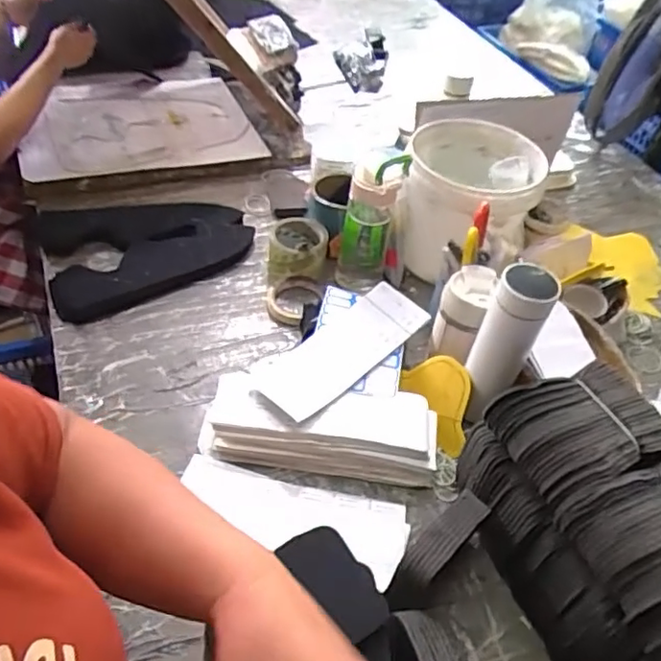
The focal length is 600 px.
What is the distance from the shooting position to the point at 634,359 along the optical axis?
0.90 m

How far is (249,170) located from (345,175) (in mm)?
223

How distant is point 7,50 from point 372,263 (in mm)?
794

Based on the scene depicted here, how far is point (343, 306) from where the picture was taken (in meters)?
0.84

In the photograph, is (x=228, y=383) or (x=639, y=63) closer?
(x=228, y=383)

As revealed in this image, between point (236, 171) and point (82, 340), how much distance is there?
47.2cm

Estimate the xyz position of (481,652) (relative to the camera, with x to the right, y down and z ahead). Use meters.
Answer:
(0.150, 0.321, 0.596)

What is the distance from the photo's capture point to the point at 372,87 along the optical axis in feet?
4.23

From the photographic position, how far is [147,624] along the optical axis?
573mm

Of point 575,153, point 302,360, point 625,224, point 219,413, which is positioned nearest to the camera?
point 219,413

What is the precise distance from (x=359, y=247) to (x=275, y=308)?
0.17 meters

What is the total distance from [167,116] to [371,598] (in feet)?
3.23

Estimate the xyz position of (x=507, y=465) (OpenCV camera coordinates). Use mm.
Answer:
(187, 144, 636)

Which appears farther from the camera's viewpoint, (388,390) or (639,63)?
(639,63)

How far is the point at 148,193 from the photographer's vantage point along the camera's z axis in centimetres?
105.0

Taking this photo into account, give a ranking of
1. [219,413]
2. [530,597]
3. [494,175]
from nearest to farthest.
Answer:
[530,597], [219,413], [494,175]

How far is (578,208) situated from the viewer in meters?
1.18

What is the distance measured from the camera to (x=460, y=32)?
1.77 metres

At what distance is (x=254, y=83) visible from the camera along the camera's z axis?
1052 mm

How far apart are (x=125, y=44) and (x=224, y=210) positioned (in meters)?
0.57

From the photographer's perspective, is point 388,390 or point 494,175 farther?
point 494,175

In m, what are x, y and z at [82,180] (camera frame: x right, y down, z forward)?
(-0.417, -0.251, 1.006)

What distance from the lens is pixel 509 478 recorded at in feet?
2.07
